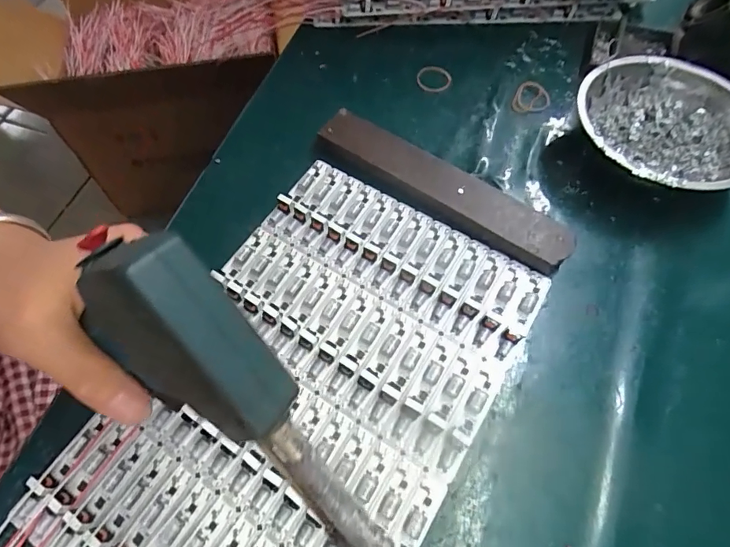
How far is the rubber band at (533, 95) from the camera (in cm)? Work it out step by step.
Edges: (512, 99), (550, 99)
Real size ≈ 3.2 cm
Apparent size = 550 - 512 = 38 px
Focal length ≈ 460 px
Distance from the camera = focal length × real size / apparent size = 460 × 3.2 / 38 = 38.7 cm
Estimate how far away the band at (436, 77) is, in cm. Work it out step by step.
Edges: (415, 80), (452, 80)
Real size ≈ 3.2 cm
Apparent size = 452 - 415 = 37 px
Distance from the camera = focal length × real size / apparent size = 460 × 3.2 / 37 = 39.8 cm
